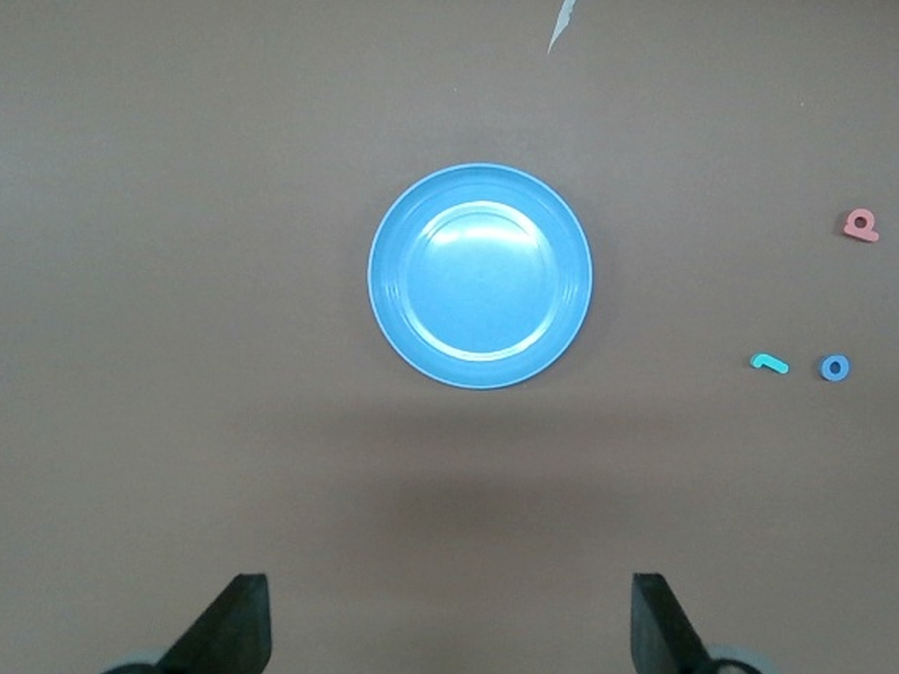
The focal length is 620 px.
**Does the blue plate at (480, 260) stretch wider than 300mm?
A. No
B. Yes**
A

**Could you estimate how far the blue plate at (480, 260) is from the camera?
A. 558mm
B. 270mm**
A

